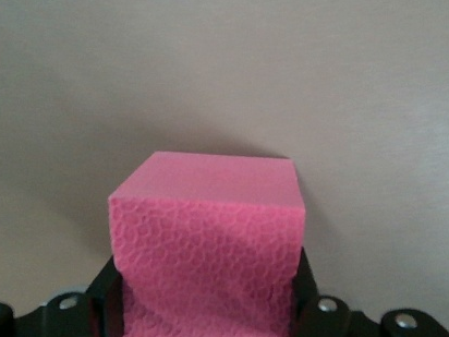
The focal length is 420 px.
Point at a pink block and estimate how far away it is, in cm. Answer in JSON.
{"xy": [208, 227], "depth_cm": 12.1}
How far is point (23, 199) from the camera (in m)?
0.19
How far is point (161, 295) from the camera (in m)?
0.13
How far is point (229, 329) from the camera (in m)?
0.13
